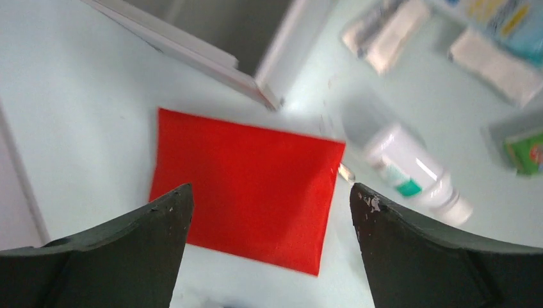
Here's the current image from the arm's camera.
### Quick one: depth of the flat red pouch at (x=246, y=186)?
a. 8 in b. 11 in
b

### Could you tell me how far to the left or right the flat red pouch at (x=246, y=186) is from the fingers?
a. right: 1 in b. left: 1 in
b

